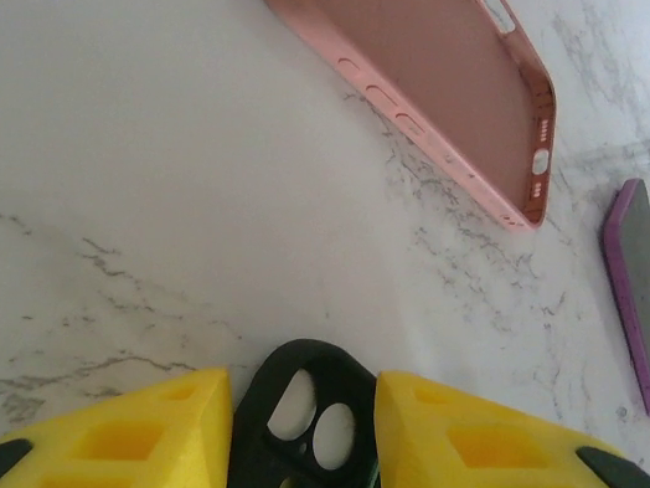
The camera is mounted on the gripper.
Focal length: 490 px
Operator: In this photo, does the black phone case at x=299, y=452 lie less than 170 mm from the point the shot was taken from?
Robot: Yes
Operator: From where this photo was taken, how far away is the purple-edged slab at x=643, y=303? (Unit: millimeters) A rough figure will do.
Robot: 294 mm
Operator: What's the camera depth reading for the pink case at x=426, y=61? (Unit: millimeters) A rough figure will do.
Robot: 161 mm
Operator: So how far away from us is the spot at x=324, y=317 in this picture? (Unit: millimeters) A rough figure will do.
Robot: 123 mm
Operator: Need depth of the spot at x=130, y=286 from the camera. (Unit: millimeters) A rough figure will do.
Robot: 88 mm
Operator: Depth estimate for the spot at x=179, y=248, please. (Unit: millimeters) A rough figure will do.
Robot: 96 mm
